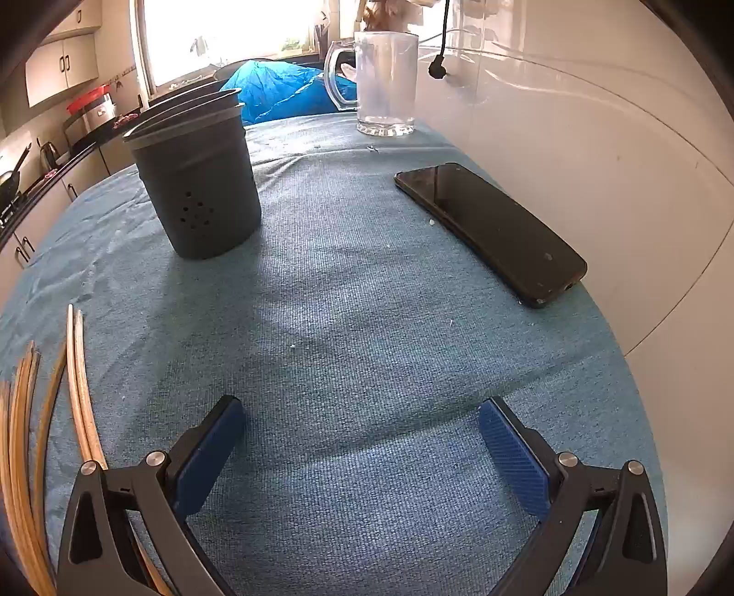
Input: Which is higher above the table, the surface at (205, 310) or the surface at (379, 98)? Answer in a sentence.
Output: It's the surface at (379, 98).
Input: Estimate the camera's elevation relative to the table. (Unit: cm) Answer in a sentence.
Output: The camera is at 11.8 cm.
